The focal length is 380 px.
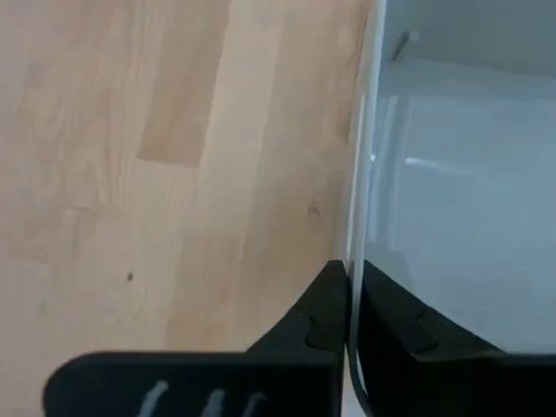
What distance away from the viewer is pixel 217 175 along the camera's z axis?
0.997 ft

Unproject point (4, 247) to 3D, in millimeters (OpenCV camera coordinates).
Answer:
(-198, 28, 288)

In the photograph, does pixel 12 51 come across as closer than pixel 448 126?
No

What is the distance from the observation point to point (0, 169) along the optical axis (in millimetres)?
293

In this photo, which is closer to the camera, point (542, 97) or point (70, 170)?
point (542, 97)

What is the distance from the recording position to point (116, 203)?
0.973 feet

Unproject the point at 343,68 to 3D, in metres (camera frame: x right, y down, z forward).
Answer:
(0.056, -0.120, 0.320)

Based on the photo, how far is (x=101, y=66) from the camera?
305 millimetres

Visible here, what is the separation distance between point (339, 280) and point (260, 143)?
0.233 metres

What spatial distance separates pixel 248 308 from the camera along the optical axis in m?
0.296

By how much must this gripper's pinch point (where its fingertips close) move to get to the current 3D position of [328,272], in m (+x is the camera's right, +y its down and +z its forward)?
(-0.007, -0.003, -0.014)

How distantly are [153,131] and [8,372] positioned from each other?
0.201 meters

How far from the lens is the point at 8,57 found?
30.1 cm

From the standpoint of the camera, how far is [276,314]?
297 millimetres

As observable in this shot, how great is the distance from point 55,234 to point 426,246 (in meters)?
0.263

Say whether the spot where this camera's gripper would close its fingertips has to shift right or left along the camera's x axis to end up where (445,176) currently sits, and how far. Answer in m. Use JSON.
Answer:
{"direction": "right", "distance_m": 0.082}

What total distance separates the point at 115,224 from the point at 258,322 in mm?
133

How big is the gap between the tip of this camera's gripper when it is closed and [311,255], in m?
0.197

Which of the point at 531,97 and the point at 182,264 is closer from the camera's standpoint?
the point at 531,97

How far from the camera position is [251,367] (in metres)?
0.035

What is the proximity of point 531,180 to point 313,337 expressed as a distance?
0.724ft

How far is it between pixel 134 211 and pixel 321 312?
25.4 cm

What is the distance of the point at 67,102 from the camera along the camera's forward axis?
301 mm

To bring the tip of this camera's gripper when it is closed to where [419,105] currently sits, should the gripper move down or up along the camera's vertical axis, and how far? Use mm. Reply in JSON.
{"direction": "up", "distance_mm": 82}

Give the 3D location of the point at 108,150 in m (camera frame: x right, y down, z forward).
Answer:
(-0.129, -0.045, 0.300)
